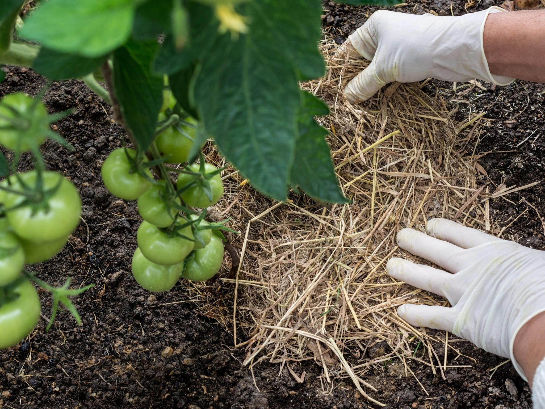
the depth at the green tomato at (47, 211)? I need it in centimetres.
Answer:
Its depth is about 33.7 cm.
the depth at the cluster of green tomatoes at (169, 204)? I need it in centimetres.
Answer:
Its depth is about 41.3 cm.
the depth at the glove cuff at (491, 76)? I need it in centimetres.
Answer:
Its depth is about 71.1 cm.
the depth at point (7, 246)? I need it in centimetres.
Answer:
Its depth is about 34.6 cm.
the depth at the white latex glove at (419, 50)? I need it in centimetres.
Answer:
Its depth is about 70.6 cm.
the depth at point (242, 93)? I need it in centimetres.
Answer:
Its depth is about 30.3 cm.
